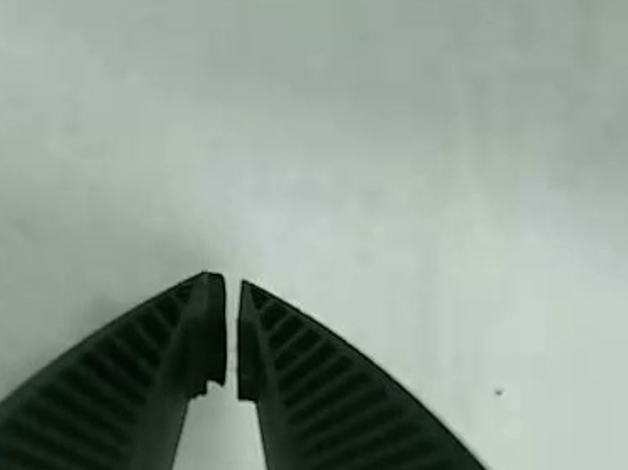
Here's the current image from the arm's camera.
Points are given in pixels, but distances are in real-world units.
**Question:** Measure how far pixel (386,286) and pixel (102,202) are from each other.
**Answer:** About 5 cm

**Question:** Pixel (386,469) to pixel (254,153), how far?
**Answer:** About 6 cm

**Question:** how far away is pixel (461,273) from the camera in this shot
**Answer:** About 14 cm

